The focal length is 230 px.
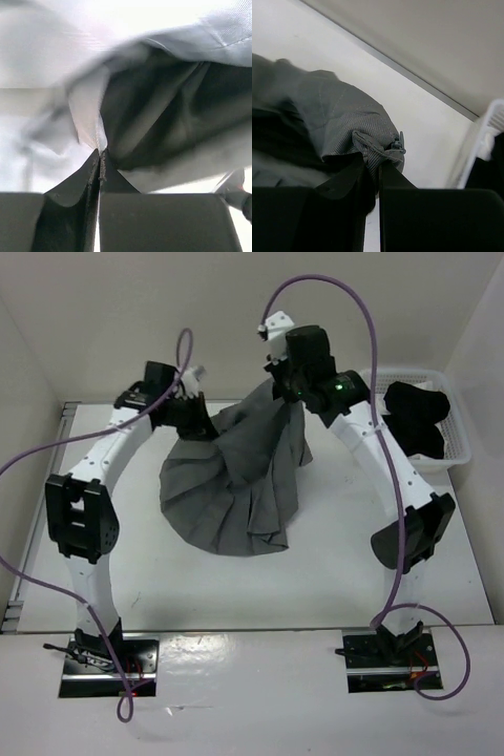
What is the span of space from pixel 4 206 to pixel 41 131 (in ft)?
0.933

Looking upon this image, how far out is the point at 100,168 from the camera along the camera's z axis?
10.6 centimetres

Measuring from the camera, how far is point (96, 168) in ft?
0.349

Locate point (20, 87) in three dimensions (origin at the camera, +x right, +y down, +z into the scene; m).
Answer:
(-0.134, -0.049, 0.277)

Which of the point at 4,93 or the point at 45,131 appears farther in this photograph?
the point at 45,131

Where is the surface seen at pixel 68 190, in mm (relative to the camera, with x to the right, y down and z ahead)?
(-21, 23, 79)

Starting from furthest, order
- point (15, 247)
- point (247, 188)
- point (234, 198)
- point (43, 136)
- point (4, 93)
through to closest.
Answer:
point (247, 188), point (234, 198), point (43, 136), point (4, 93), point (15, 247)

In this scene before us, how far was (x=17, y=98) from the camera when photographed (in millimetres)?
280

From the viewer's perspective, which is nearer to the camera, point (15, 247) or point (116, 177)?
point (15, 247)

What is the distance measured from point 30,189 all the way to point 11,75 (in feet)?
0.506

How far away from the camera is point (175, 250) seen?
0.097ft

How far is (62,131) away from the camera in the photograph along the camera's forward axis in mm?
312

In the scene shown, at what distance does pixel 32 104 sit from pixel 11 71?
50mm

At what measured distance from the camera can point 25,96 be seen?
28.3 centimetres

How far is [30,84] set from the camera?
0.280 m

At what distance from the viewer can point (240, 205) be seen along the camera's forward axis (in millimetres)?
595

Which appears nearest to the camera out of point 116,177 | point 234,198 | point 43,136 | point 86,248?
point 86,248

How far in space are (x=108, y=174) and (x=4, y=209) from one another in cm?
6.6

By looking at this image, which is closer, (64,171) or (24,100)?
(24,100)

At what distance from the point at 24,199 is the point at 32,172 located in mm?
296

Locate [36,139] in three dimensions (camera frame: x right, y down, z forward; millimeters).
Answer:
(-121, 18, 298)

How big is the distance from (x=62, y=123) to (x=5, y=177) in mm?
102

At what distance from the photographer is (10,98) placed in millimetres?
275
